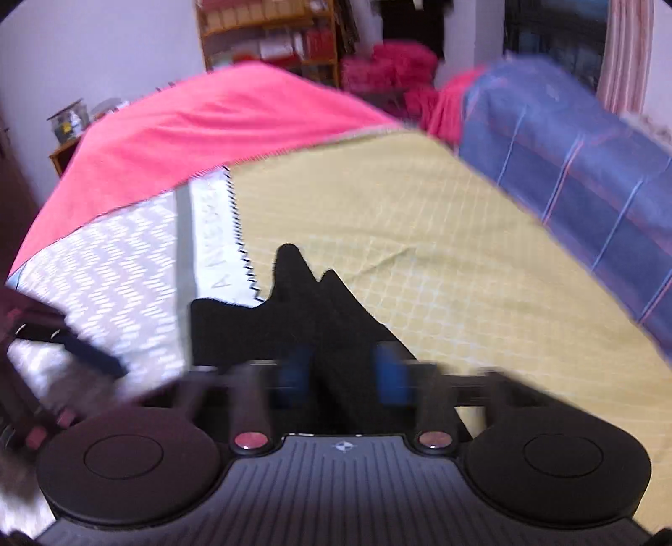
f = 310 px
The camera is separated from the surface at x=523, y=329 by 20.4 cm.
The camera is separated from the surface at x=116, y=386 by 18.9 cm.
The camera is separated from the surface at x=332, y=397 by 15.2 cm.
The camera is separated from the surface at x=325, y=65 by 147.2 cm.
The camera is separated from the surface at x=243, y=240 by 30.4 cm.
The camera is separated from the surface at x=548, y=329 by 20.0 cm.
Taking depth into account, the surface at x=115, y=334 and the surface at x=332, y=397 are 21.5 cm apart.
